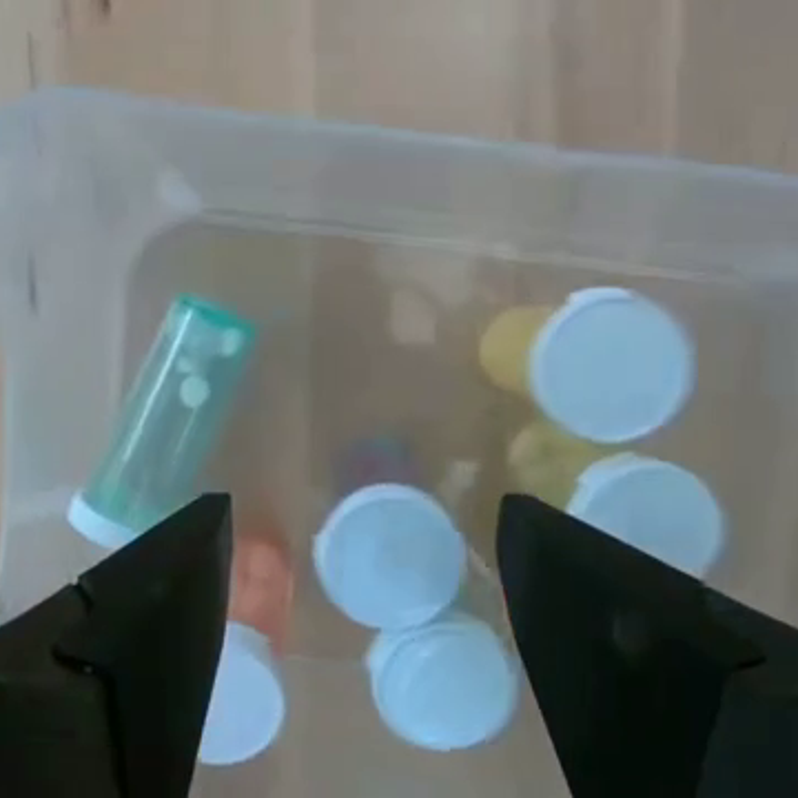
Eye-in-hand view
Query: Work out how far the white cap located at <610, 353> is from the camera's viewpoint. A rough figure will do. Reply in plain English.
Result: Measured from the camera, the white cap located at <610, 353> is 5 inches away.
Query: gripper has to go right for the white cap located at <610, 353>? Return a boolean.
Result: true
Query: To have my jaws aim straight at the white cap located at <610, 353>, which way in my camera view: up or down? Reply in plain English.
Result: In the gripper's camera frame, the direction toward the white cap located at <610, 353> is up.
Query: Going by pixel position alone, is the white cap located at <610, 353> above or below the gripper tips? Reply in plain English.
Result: The white cap located at <610, 353> appears above the gripper tips in the camera image.
